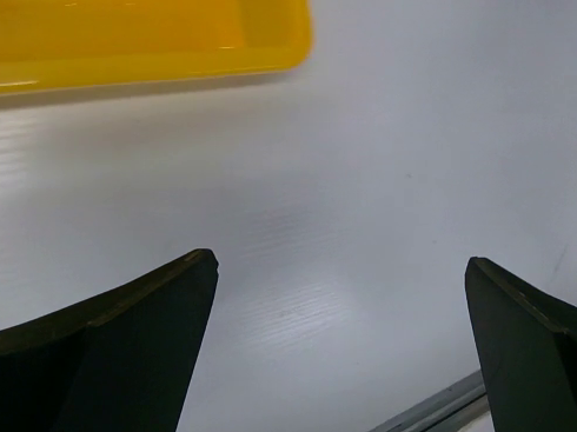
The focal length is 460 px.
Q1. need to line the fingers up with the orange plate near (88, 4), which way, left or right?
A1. Left

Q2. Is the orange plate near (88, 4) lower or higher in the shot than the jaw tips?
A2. Higher

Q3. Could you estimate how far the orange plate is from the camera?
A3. 23.2 cm

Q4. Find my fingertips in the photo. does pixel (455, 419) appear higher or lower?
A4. Lower

